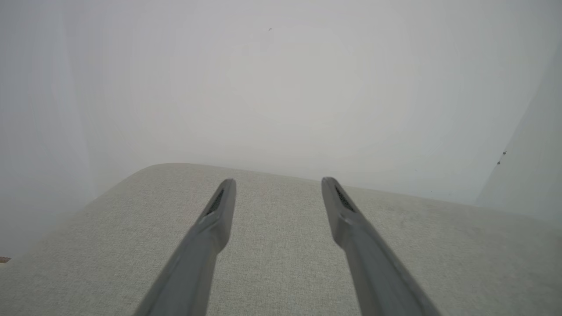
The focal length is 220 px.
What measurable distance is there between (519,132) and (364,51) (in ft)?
1.93

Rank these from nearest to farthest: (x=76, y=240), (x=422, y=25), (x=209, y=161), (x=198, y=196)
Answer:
(x=76, y=240) < (x=198, y=196) < (x=422, y=25) < (x=209, y=161)

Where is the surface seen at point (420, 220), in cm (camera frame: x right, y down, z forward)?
(26.2, 13.5, 40.6)

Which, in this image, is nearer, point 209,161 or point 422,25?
point 422,25

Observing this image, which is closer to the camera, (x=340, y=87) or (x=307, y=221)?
(x=307, y=221)

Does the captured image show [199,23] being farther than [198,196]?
Yes

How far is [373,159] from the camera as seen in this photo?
2.272 feet

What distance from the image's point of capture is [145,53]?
592mm

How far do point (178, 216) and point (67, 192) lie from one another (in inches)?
27.36

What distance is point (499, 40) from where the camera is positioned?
0.55 m

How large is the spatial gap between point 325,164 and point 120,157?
68.7cm

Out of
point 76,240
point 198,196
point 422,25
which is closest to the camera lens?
point 76,240

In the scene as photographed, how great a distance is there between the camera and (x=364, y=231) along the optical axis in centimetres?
7.0

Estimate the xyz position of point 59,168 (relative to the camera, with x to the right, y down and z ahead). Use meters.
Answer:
(-0.727, 0.064, 0.678)

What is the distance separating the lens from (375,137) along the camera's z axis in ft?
2.18

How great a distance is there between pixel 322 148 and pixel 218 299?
517 mm

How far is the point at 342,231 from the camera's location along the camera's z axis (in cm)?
7.8

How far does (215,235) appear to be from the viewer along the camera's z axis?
76mm

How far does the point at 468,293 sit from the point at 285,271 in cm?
23.7

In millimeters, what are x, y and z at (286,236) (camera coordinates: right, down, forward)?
(7, 128, 320)

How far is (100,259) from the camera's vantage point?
256 mm

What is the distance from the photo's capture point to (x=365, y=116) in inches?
25.21

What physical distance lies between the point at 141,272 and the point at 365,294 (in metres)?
0.28
